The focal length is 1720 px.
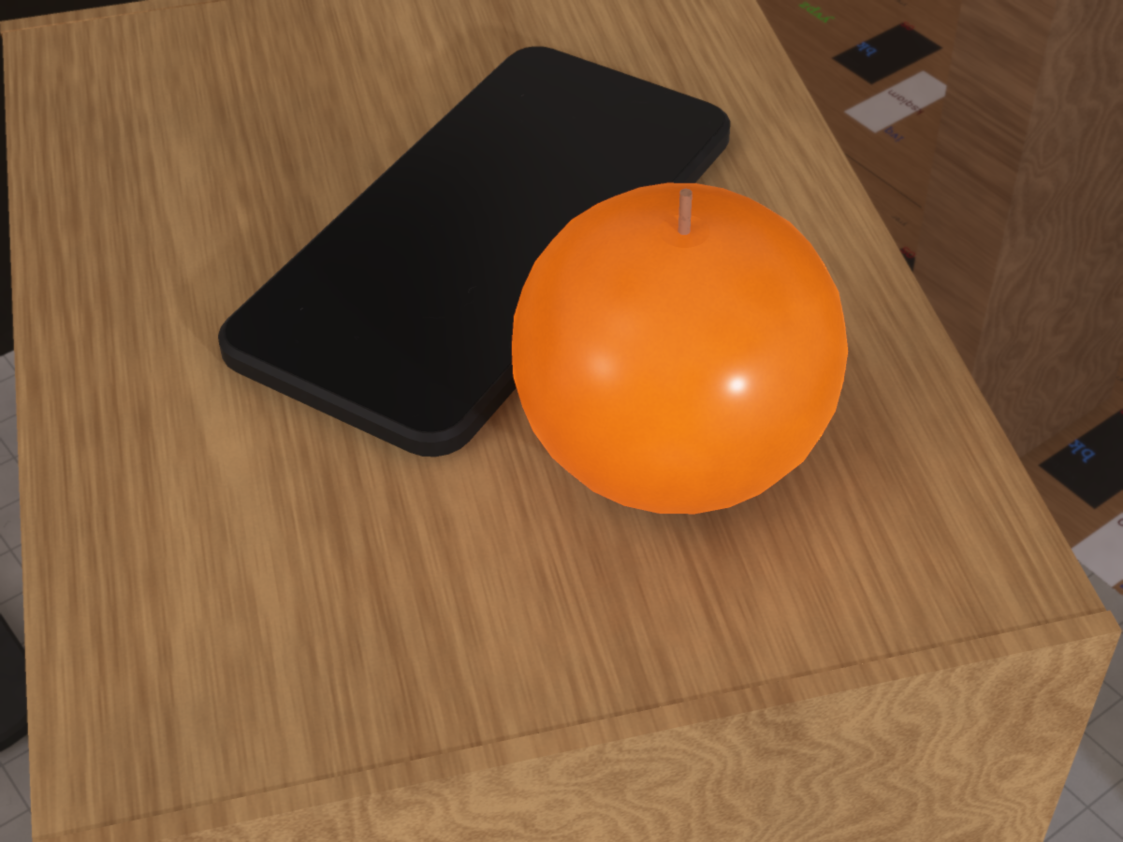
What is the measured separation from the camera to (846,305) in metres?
0.440

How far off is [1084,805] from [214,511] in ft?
1.466

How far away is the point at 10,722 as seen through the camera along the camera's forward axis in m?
0.727

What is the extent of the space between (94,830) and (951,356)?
22.9 cm

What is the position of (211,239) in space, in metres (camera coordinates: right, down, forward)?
(-0.093, -0.048, 0.461)

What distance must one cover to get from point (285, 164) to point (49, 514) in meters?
0.134

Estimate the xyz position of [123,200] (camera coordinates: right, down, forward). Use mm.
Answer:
(-120, -60, 473)

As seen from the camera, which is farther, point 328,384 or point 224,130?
point 224,130

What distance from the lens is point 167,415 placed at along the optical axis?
416 mm

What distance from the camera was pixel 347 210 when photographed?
456mm

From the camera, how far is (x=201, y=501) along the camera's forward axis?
1.304ft

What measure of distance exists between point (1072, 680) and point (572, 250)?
0.476 ft

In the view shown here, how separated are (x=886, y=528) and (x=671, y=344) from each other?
3.08 inches

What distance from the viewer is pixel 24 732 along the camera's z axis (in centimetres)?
73.0

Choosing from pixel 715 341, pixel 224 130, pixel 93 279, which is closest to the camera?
pixel 715 341

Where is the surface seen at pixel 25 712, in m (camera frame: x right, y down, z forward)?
(-0.227, 0.124, 0.731)

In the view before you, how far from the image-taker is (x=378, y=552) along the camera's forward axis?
1.268 ft

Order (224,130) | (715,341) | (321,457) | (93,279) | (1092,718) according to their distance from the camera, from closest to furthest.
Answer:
(715,341)
(321,457)
(93,279)
(224,130)
(1092,718)

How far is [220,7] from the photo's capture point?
21.12 inches

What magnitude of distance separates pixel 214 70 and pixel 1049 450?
66.31 inches

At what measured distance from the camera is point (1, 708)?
0.732 meters

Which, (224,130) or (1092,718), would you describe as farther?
(1092,718)

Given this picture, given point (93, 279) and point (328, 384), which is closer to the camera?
point (328, 384)
